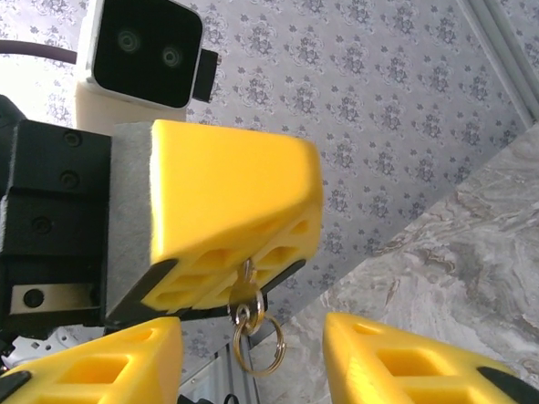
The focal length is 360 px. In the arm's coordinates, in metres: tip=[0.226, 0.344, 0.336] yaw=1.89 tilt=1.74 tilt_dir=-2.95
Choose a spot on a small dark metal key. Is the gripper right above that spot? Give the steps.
Small dark metal key: pixel (245, 292)
Spot straight below the gripper: (252, 331)
Error right in the picture ≈ 0.002 m
Error up in the picture ≈ 0.011 m
Picture right, in the arm's axes = (cos(yaw), sin(yaw)) = (cos(1.89), sin(1.89)) = (-0.314, 0.949)
Picture up, in the arm's axes = (-sin(yaw), cos(yaw)) = (-0.949, -0.314)
Move = error right × picture right + error up × picture up = 0.002 × (-0.314, 0.949) + 0.011 × (-0.949, -0.314) = (-0.011, -0.002) m
New position = tip + move = (0.226, 0.344) + (-0.011, -0.002) = (0.215, 0.342) m
Length of the move = √((-0.011)² + (-0.002)²) = 0.011 m
Lined up (within 0.02 m)? 0.011 < 0.02, so yes
